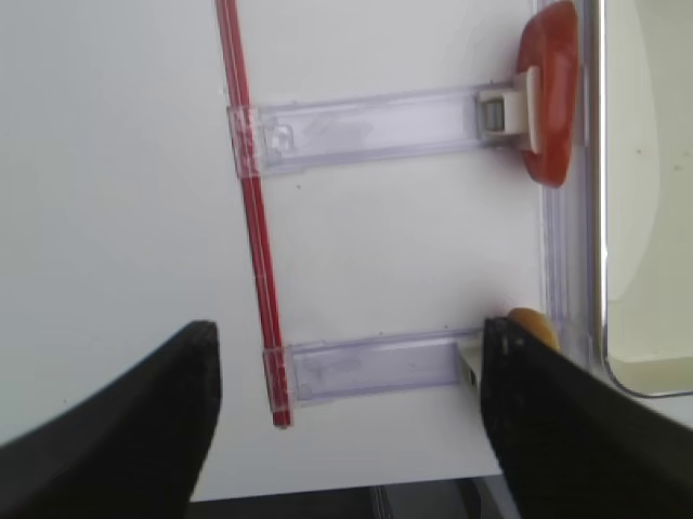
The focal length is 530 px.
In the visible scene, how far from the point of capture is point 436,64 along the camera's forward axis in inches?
11.08

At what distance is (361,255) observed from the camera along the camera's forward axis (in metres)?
0.304

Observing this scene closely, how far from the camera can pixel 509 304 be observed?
31.1 cm

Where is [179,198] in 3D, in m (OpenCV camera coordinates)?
(-0.094, -0.020, 0.295)

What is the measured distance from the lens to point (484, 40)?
0.279 metres

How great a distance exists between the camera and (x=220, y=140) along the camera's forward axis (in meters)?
0.289

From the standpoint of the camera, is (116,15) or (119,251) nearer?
(116,15)

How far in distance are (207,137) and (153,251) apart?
7.2 cm

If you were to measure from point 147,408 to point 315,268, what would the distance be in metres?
0.224

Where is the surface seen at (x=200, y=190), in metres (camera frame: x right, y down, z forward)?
(-0.082, -0.024, 0.295)

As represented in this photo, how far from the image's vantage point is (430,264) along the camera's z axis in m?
0.305

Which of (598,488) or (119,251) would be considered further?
(119,251)

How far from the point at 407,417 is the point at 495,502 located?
0.280 feet

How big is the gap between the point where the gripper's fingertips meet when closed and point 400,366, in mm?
205

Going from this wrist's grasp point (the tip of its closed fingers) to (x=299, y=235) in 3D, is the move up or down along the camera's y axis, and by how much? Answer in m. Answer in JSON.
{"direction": "up", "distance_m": 0.028}

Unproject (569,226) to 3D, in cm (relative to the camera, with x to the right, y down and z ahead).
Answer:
(12.5, -0.5, 30.1)

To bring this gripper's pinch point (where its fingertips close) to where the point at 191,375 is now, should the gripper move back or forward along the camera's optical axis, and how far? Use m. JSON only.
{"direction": "back", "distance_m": 0.021}

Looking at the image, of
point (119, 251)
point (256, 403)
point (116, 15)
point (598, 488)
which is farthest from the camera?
point (256, 403)

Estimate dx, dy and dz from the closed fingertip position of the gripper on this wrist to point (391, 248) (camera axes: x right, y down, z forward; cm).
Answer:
(2.4, -2.0, 18.2)

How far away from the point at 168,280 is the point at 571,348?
238 mm

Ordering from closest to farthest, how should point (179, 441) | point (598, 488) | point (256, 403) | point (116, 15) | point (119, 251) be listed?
1. point (598, 488)
2. point (179, 441)
3. point (116, 15)
4. point (119, 251)
5. point (256, 403)

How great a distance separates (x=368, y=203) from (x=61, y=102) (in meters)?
0.172

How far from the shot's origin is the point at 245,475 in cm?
33.2

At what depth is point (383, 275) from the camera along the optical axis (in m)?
0.306

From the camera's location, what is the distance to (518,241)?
0.303m
